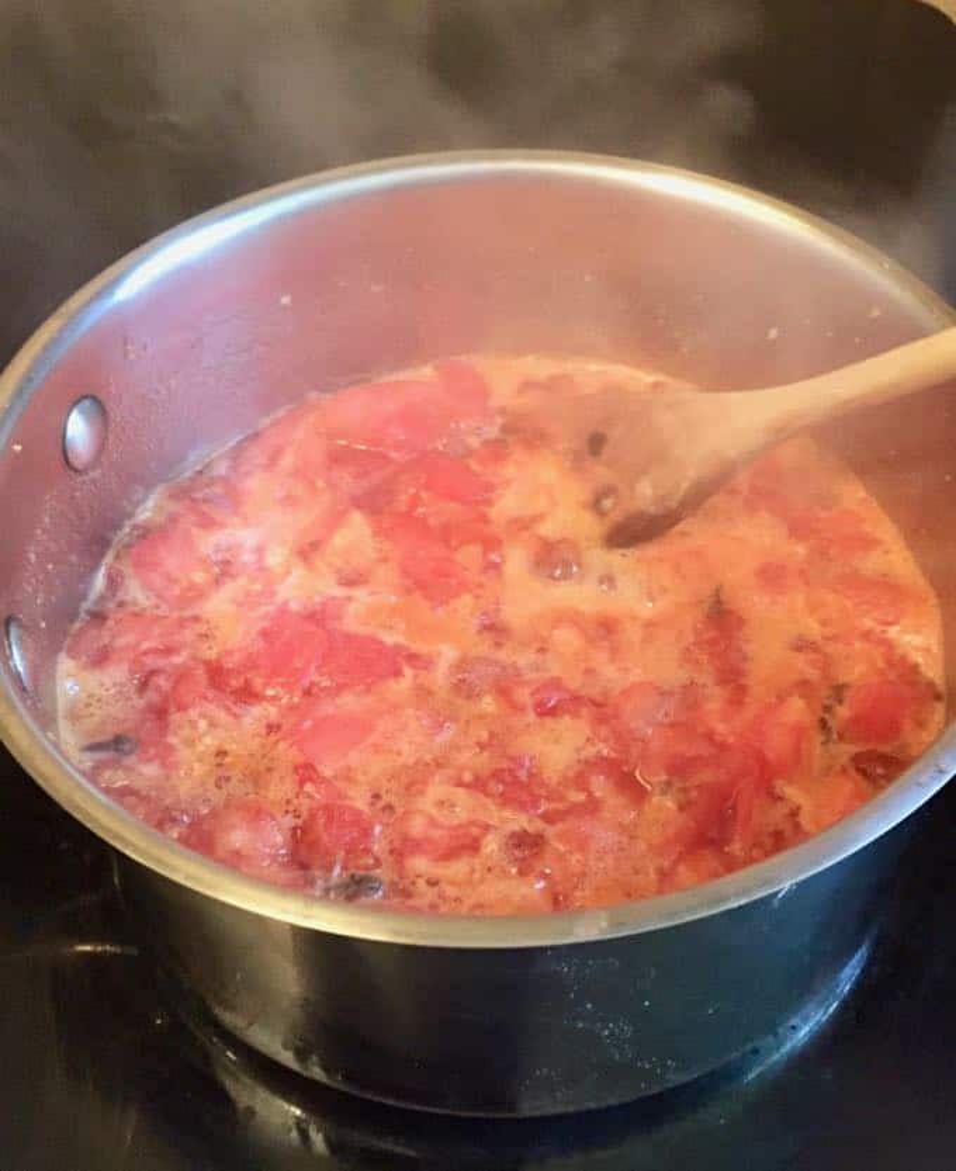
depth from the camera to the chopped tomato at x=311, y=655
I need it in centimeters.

approximately 45.3 centimeters

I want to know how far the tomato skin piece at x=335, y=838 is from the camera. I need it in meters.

approximately 0.413 meters

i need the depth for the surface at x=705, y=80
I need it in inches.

approximately 19.2 inches

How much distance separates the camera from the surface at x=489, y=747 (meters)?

approximately 0.433 meters

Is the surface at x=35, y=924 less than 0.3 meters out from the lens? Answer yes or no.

no

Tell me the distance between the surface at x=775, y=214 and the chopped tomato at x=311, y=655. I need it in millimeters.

approximately 143 millimeters

